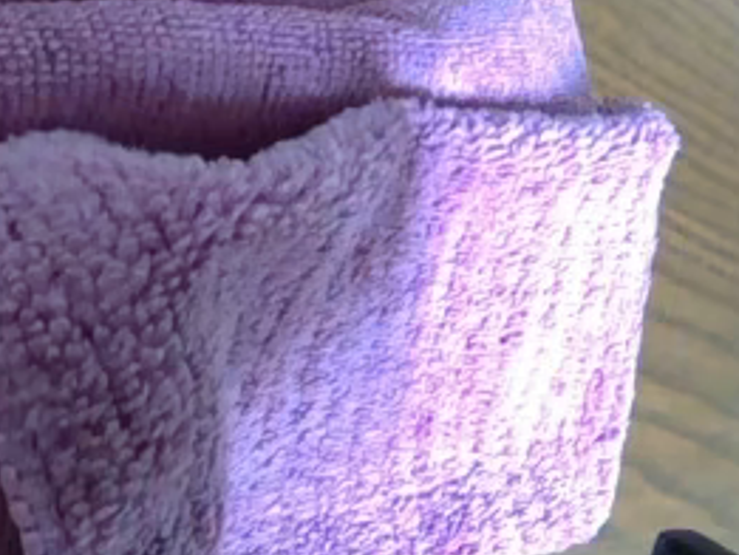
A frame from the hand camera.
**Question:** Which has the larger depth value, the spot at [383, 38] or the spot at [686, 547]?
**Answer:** spot at [383, 38]

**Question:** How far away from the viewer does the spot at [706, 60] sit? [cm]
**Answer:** 28.5

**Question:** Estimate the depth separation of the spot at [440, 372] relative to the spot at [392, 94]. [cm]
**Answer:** 2.1

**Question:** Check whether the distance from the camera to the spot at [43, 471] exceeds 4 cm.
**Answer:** yes

